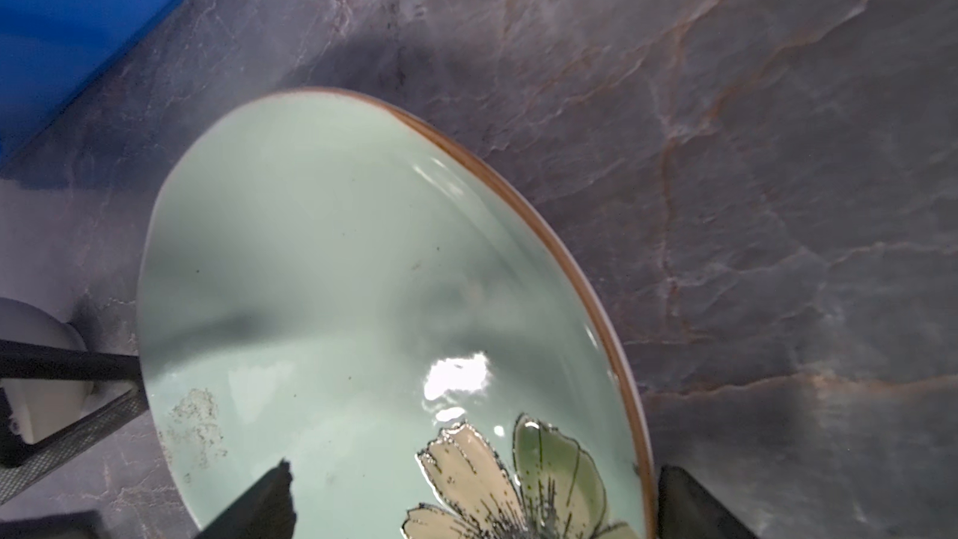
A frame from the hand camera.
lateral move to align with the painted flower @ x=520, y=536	right: 1.4cm
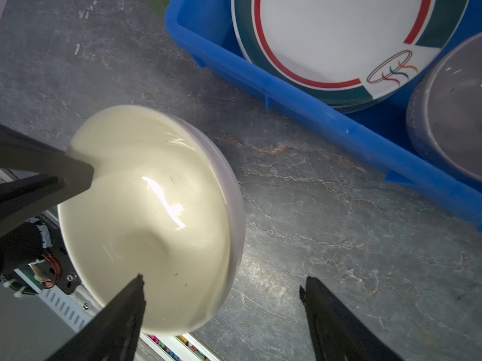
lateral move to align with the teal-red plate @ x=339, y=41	right: 11.6cm
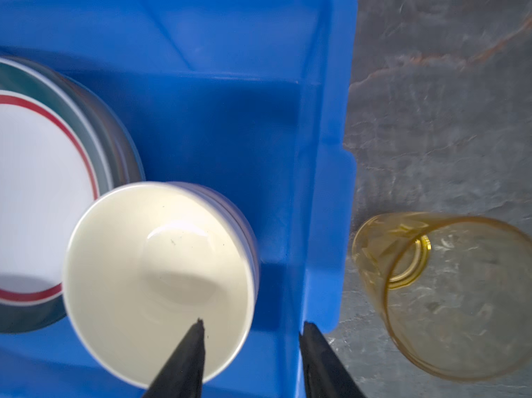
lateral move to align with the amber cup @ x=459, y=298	right: 18.5cm
